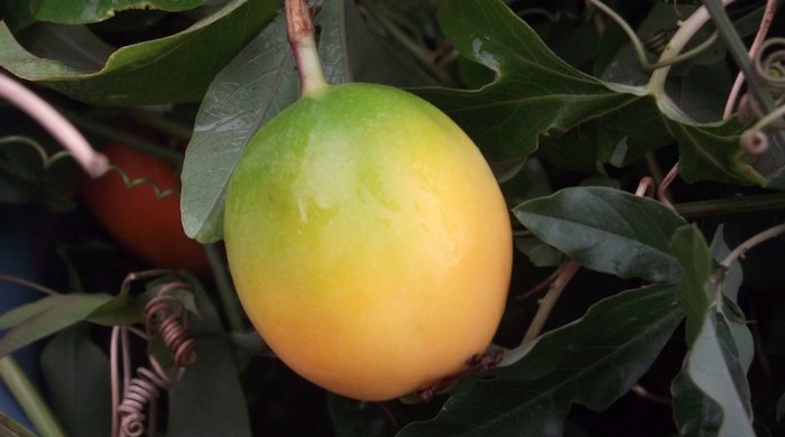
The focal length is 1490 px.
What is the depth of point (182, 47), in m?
0.29
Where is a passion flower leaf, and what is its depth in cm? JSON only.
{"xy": [232, 124], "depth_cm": 29.7}
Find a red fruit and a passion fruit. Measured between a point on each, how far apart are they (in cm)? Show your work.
Red fruit: pixel (144, 211), depth ≈ 35.9 cm
Passion fruit: pixel (368, 240), depth ≈ 25.2 cm
Offset across the image ≈ 5.6 cm
Depth offset = 35.9 - 25.2 = 10.7 cm
Distance = sqrt(offset across the image^2 + depth offset^2) = sqrt(5.6^2 + 10.7^2) = 12.1 cm
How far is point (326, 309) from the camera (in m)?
0.25
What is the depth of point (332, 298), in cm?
25.3
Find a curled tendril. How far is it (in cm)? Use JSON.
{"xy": [172, 324], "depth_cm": 31.8}
